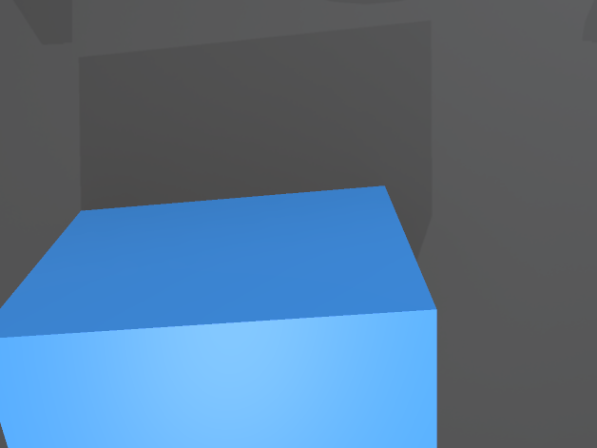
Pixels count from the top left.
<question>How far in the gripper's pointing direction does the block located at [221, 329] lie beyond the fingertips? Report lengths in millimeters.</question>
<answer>Roughly 15 millimeters.</answer>
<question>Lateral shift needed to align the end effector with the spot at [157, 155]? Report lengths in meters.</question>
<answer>0.03 meters to the left.</answer>
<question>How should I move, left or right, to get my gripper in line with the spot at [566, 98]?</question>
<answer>Right.</answer>
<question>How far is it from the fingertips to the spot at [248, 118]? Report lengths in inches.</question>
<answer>Roughly 3 inches.</answer>
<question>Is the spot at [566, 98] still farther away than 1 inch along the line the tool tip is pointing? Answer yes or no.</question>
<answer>Yes.</answer>
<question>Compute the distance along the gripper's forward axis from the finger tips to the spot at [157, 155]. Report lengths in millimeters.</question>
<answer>Roughly 75 millimeters.</answer>
